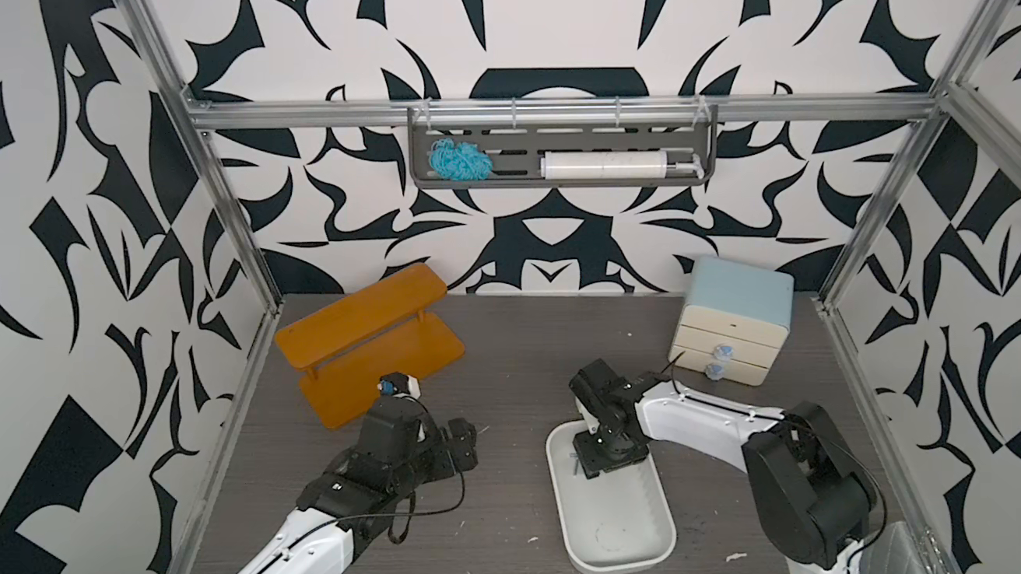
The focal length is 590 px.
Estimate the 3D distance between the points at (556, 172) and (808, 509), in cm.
60.9
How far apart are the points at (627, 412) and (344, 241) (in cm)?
70.1
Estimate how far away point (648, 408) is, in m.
0.695
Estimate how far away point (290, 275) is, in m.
1.215
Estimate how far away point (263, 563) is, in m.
0.501
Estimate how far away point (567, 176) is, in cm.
92.1
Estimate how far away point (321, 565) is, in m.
0.529
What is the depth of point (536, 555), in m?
0.890
